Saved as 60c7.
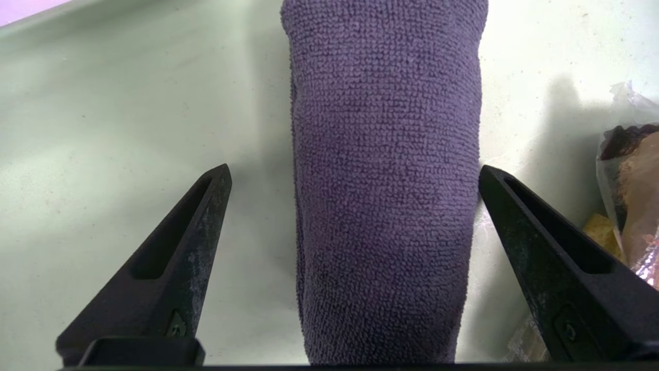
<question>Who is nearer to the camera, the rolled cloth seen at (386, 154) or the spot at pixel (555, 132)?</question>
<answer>rolled cloth seen at (386, 154)</answer>
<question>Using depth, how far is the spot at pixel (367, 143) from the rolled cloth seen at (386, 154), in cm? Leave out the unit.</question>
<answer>0.5</answer>
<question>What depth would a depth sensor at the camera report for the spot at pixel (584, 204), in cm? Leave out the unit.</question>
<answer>13.1</answer>
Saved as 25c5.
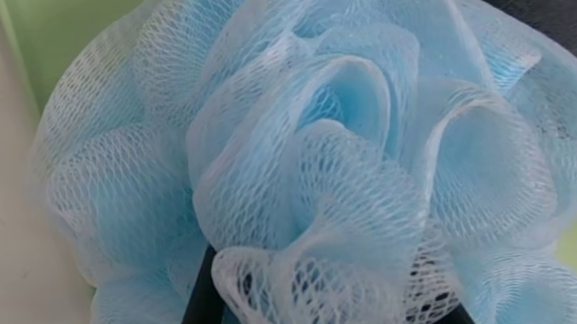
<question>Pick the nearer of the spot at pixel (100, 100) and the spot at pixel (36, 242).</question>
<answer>spot at pixel (100, 100)</answer>
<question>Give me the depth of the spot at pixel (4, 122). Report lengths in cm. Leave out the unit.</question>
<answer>19.0</answer>
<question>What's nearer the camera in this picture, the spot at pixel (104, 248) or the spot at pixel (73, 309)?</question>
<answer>spot at pixel (104, 248)</answer>
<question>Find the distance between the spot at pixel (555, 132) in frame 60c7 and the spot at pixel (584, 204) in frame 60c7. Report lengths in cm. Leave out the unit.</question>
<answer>3.1</answer>
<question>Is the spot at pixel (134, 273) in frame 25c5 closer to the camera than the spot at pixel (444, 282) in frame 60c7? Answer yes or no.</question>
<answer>No.</answer>
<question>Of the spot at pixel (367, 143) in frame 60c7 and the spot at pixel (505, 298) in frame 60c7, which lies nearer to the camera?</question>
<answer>spot at pixel (367, 143) in frame 60c7</answer>
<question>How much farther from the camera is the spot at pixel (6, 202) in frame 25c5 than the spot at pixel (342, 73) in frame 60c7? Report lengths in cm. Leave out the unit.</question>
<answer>10.5</answer>
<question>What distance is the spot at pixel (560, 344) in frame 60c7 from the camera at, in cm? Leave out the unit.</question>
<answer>7.9</answer>
